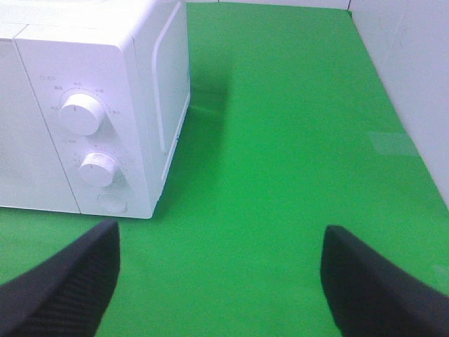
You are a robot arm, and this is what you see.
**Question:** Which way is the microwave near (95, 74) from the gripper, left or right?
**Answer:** left

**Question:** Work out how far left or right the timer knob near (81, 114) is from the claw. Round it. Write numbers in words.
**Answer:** left twelve centimetres

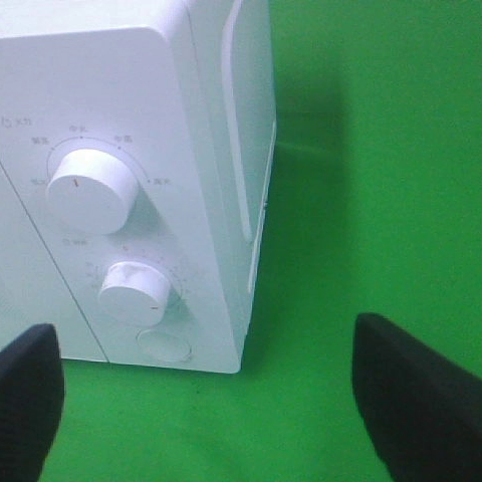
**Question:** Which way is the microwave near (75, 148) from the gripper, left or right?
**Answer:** left

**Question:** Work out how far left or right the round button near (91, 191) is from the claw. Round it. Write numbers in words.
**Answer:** left four centimetres

